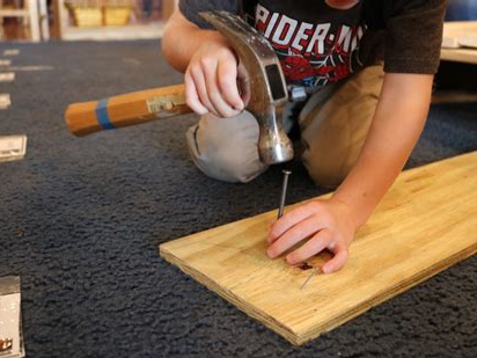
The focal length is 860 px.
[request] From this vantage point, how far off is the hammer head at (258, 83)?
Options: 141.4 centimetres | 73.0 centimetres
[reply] 73.0 centimetres
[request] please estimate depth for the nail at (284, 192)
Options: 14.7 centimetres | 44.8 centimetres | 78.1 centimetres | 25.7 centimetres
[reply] 78.1 centimetres
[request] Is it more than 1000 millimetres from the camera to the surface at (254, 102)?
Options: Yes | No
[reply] No
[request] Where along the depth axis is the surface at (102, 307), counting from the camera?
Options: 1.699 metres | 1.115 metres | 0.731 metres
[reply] 0.731 metres
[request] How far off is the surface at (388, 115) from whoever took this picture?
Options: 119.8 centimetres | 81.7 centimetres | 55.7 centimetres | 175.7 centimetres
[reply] 81.7 centimetres
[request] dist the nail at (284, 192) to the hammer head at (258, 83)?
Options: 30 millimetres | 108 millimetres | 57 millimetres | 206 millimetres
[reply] 108 millimetres
